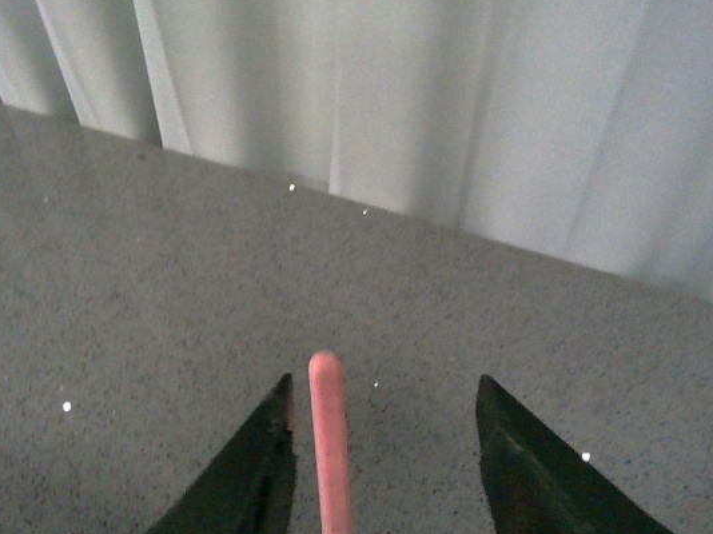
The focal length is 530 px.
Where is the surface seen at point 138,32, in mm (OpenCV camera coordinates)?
(-210, -226, 499)

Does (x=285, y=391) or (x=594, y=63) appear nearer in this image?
(x=285, y=391)

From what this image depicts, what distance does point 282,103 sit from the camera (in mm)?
518

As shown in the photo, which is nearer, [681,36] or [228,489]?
[228,489]

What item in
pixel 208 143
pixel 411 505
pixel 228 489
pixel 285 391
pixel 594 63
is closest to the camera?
pixel 228 489

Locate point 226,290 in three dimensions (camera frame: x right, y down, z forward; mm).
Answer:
(-102, 18, 413)

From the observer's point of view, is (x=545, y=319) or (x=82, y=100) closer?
(x=545, y=319)

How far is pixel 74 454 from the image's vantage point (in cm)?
31.0

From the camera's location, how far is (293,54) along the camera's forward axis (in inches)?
18.84

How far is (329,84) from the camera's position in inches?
17.76

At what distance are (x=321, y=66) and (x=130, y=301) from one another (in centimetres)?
25.0

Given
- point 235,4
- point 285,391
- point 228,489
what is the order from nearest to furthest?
point 228,489 < point 285,391 < point 235,4

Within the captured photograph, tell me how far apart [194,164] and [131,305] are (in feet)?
0.652

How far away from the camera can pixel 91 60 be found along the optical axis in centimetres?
52.3

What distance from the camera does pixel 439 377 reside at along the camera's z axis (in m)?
0.359

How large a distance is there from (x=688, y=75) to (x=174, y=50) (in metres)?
0.405

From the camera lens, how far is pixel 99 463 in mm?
306

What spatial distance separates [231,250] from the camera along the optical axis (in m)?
0.448

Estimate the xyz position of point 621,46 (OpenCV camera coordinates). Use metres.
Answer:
(0.162, -0.135, 0.331)

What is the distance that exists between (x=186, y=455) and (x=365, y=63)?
31.1 centimetres

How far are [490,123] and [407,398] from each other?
23.4 cm

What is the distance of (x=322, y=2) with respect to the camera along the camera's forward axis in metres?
0.411

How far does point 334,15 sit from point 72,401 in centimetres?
33.1
